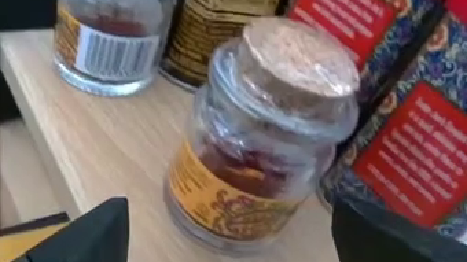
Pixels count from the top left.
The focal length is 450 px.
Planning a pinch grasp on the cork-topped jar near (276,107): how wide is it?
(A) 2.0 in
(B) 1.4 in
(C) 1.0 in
(B)

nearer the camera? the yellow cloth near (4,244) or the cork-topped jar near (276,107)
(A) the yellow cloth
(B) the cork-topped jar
(B)

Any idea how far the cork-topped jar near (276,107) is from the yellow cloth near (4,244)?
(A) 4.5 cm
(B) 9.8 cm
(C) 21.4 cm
(C)

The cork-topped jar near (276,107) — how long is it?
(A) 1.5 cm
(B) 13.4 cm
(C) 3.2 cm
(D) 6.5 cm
(D)

